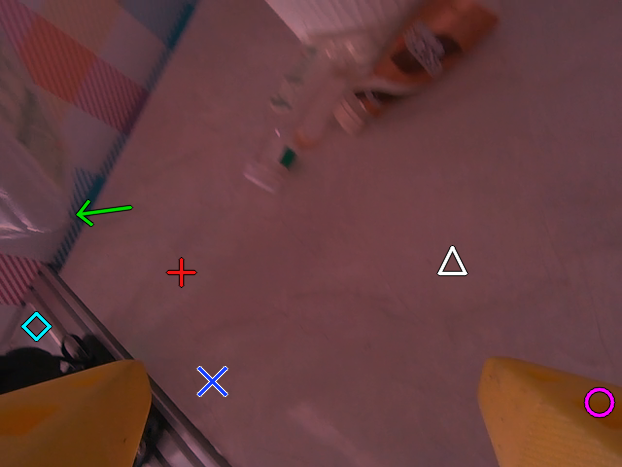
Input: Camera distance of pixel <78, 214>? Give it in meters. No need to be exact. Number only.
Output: 0.67
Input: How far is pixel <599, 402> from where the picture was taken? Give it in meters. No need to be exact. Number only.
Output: 0.07
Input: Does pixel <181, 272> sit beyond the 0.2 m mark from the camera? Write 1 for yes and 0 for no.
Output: 1
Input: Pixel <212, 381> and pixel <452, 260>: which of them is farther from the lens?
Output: pixel <212, 381>
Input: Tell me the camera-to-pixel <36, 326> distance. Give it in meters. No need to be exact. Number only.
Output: 0.60
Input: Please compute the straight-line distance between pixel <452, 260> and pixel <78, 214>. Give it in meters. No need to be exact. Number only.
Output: 0.63
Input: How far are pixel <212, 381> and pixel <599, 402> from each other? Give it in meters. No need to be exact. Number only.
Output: 0.39
